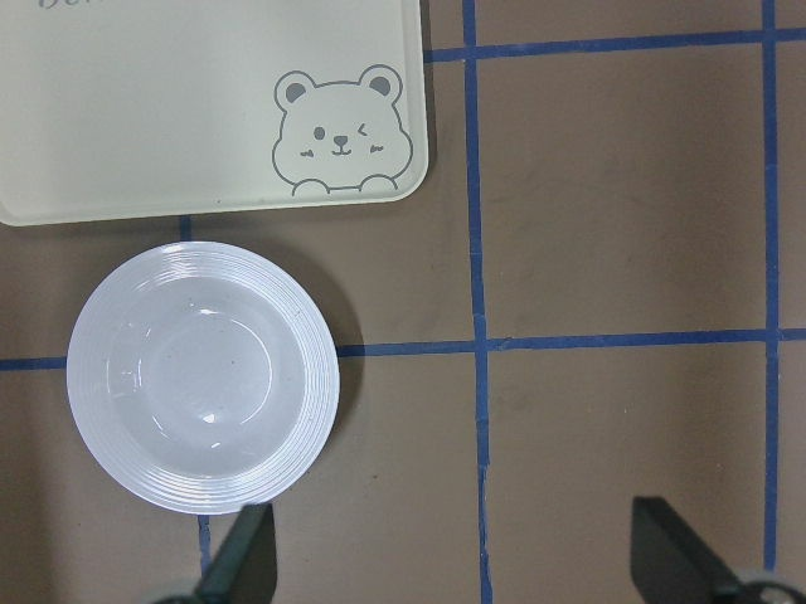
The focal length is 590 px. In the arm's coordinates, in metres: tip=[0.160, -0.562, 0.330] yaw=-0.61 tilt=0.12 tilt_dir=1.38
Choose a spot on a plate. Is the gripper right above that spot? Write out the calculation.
Plate: at (203, 365)
Where the gripper would land: (441, 368)
Gap right in the picture ~ -0.203 m
Gap up in the picture ~ 0.007 m
Picture right, in the arm's axes = (cos(yaw), sin(yaw)) = (cos(-0.61), sin(-0.61)) = (0.820, -0.573)
Picture up, in the arm's axes = (-sin(yaw), cos(yaw)) = (0.573, 0.820)
Move = gap right * picture right + gap up * picture up = -0.203 * (0.820, -0.573) + 0.007 * (0.573, 0.820) = (-0.162, 0.122) m
Target = tip + move = (0.160, -0.562) + (-0.162, 0.122) = (-0.002, -0.440) m
Distance to move = sqrt((-0.162)**2 + 0.122**2) = 0.203 m
Lined up (within 0.02 m)? 0.203 >= 0.02, so no
